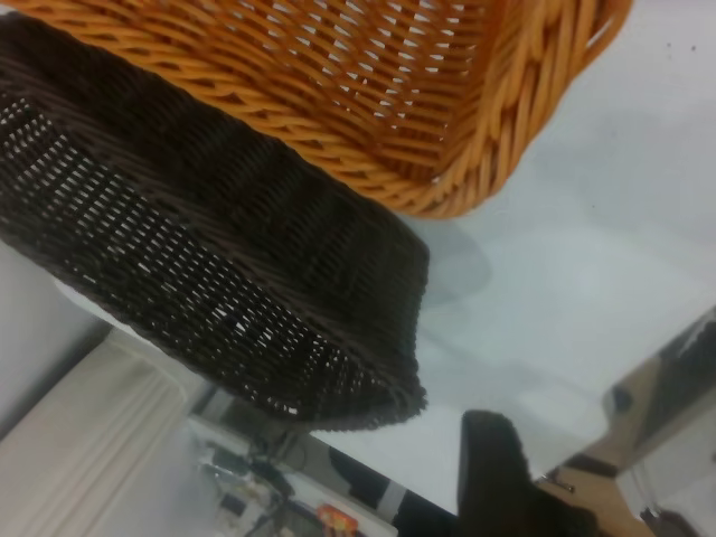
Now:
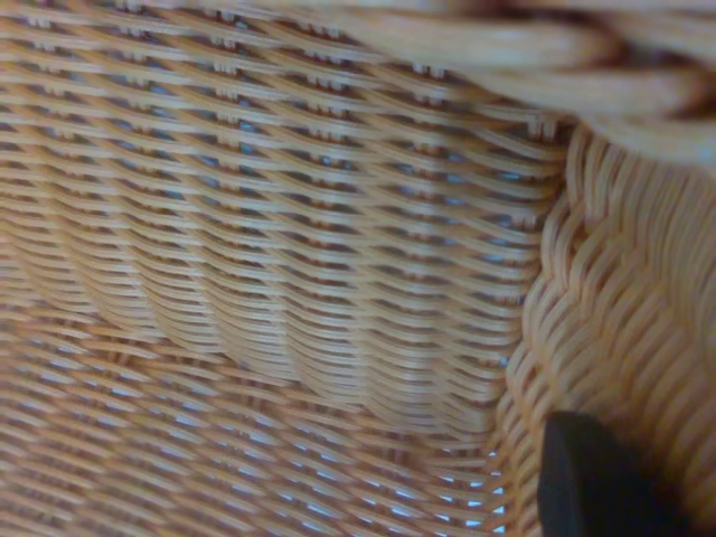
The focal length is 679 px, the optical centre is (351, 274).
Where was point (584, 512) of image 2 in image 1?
on the gripper
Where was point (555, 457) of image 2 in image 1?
on the gripper
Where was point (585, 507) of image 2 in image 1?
on the gripper
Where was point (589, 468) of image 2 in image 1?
on the gripper
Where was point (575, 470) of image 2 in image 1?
on the gripper
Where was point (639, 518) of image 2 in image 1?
on the gripper
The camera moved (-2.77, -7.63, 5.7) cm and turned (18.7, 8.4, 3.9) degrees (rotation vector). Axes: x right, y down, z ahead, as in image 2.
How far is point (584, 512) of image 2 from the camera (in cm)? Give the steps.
In image 1: it moves with the camera, so can't triangulate
Estimated depth ≈ 9.1 cm
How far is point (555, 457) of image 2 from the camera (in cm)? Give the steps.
In image 1: it moves with the camera, so can't triangulate
Estimated depth ≈ 11.5 cm
